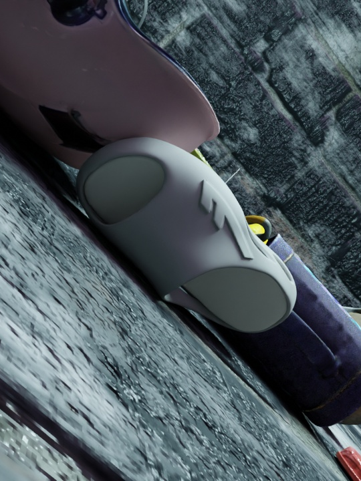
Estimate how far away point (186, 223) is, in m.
0.51
